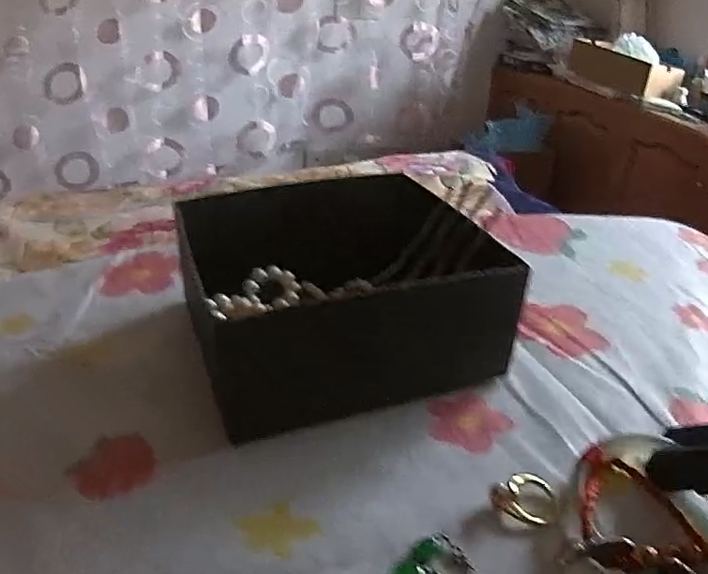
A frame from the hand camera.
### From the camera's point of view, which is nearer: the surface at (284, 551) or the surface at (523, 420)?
The surface at (284, 551)

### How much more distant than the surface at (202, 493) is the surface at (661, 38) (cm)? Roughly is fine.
164 centimetres

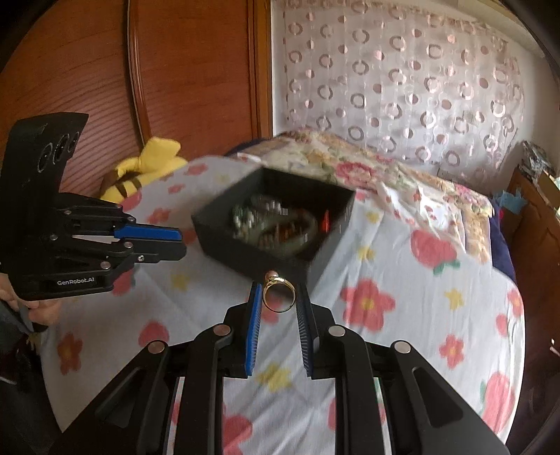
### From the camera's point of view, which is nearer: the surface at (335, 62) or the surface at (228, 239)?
The surface at (228, 239)

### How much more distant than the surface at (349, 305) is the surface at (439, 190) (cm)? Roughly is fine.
69 centimetres

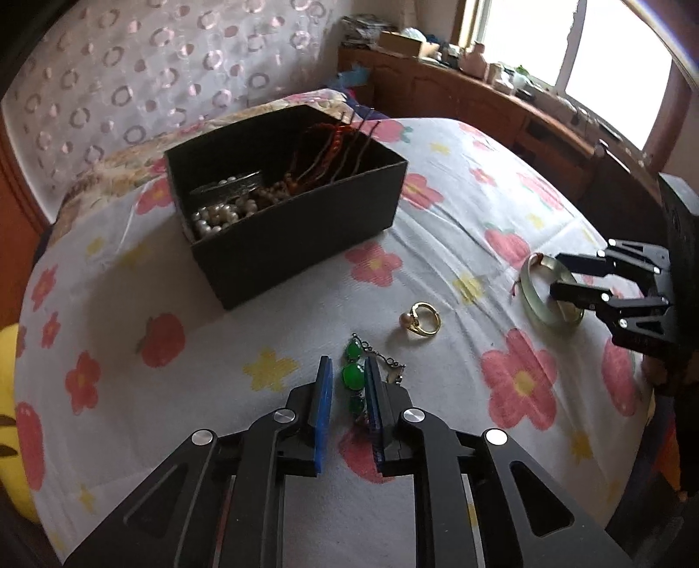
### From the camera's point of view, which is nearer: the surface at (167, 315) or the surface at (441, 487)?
The surface at (441, 487)

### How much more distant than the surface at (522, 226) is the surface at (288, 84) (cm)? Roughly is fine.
125 centimetres

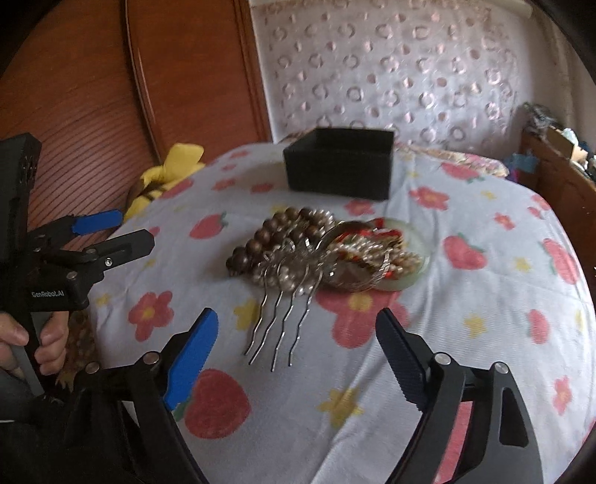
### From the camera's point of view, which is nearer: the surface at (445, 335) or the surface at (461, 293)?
The surface at (445, 335)

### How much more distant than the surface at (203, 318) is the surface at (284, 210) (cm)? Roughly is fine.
16 centimetres

